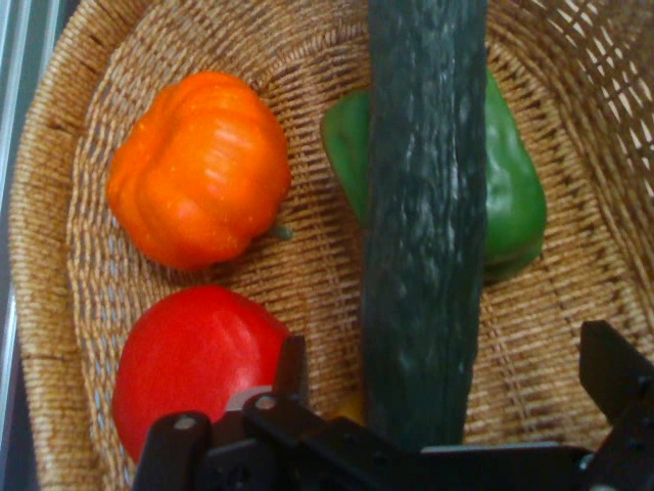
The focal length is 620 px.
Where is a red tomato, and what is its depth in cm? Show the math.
Location: (189, 358)
Endpoints: (113, 399), (273, 317)
Apparent size = √((273 − 113)² + (399 − 317)²) = 180 px
Actual size ≈ 6.2 cm
Distance = focal length × actual size ÷ apparent size = 620 × 6.2 ÷ 180 = 21.4 cm
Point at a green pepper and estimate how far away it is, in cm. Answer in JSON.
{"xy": [516, 194], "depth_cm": 20.1}
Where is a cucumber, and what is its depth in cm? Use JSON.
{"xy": [423, 234], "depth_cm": 16.9}
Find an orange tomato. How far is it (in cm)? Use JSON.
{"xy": [194, 169], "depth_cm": 22.3}
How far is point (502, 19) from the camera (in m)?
0.264
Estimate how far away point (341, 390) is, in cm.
25.7
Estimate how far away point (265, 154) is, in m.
0.232
